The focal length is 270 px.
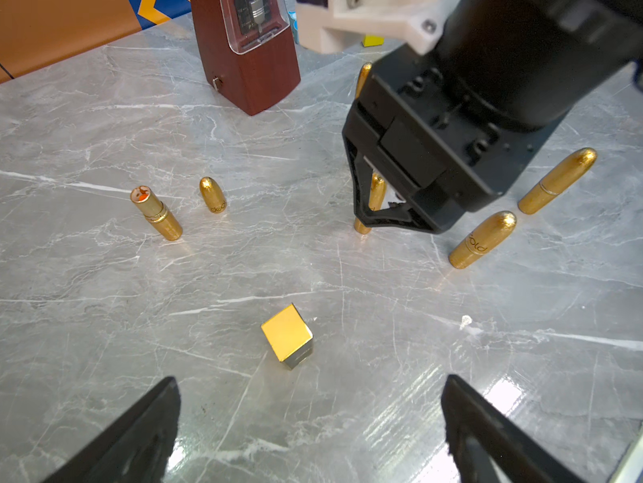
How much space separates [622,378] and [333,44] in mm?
312

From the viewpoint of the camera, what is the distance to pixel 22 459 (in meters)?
0.185

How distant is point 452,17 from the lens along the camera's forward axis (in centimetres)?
10.4

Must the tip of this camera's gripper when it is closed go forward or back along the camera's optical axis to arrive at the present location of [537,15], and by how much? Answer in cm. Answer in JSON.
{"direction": "back", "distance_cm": 1.8}

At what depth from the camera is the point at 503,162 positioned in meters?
0.104

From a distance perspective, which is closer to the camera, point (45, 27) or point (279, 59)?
point (279, 59)

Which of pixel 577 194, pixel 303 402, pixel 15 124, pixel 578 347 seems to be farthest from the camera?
pixel 15 124

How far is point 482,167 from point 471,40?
4.1 cm

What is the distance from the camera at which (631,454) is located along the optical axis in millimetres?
201

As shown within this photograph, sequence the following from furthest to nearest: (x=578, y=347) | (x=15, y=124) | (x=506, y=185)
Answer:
(x=15, y=124)
(x=578, y=347)
(x=506, y=185)

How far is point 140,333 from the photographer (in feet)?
0.730

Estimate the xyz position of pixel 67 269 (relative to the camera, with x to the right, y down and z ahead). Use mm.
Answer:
(-236, 24, 244)

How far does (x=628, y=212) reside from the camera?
288 millimetres

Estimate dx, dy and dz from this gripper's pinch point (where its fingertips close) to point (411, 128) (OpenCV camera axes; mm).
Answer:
(38, -89, 8)

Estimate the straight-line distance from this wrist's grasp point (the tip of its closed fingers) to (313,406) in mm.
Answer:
128

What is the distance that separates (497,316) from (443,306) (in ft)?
0.149

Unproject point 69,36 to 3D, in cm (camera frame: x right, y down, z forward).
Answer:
(-38.9, -29.7, 39.6)

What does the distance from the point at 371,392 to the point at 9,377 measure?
283 millimetres

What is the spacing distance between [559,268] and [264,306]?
27.3 cm

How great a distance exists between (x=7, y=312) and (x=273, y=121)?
0.309 m

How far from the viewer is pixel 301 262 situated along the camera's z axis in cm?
25.4

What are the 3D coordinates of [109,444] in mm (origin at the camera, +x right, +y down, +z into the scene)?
(-50, 45, 63)

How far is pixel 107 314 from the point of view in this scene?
0.748ft

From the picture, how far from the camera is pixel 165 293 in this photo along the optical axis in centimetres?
23.7

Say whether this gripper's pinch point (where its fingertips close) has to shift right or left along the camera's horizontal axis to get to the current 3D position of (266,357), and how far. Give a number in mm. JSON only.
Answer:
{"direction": "left", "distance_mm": 42}

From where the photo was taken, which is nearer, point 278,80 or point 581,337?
point 581,337

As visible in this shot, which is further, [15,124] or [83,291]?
[15,124]
